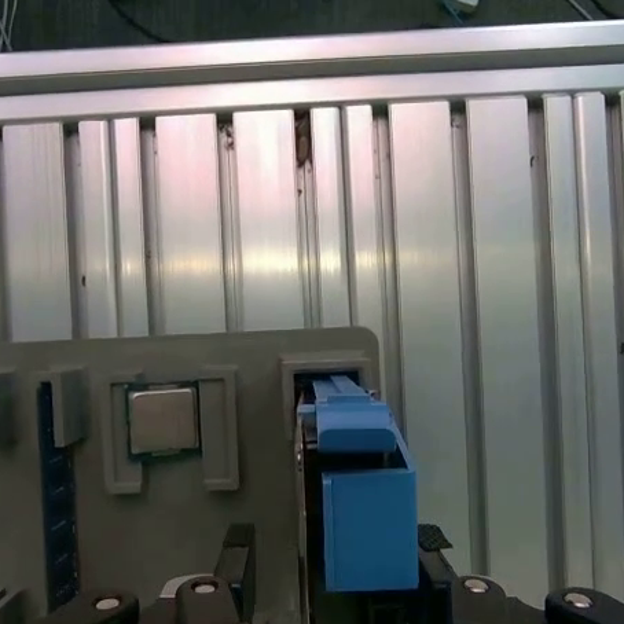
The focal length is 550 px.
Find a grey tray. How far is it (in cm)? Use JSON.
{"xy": [25, 551], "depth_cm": 27.3}
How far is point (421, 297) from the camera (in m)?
0.28
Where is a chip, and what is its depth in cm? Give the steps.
Position in the image: (162, 419)
Edge pixels: (128, 419), (197, 419)
Apparent size = 197 - 128 = 69 px
Real size ≈ 3.2 cm
Distance from the camera = focal length × real size / apparent size = 550 × 3.2 / 69 = 25.5 cm
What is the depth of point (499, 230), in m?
0.28
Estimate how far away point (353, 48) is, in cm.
27.8
